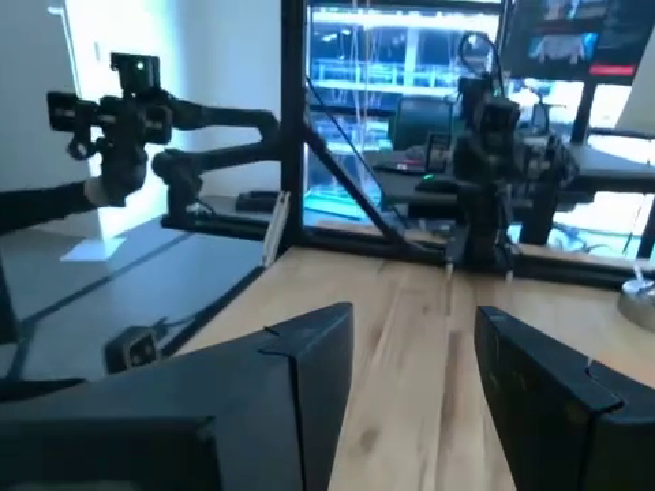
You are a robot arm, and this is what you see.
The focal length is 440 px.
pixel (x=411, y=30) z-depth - 355.0 cm.
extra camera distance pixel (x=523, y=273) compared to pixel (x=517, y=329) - 67.7 cm.
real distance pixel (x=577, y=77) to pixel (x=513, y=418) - 129.0 cm.
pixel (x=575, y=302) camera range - 67.8 cm.
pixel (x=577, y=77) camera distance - 110.0 cm.
